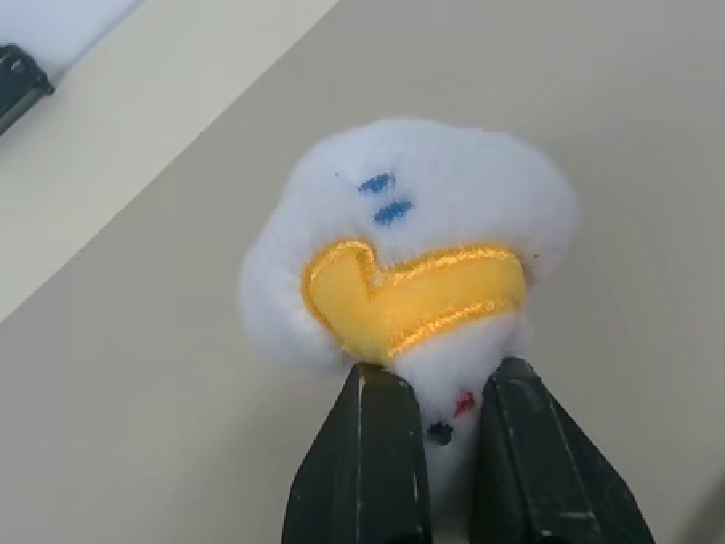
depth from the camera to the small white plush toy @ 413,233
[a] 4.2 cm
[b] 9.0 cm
[b]
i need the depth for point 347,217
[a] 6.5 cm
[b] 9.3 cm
[b]
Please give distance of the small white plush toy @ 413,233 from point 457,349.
1.8 cm
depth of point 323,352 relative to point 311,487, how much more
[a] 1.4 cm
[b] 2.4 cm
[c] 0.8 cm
[b]
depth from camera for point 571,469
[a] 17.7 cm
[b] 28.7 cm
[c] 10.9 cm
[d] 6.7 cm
[d]
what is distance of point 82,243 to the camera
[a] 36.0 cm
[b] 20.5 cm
[a]
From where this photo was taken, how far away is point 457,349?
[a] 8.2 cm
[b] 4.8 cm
[a]
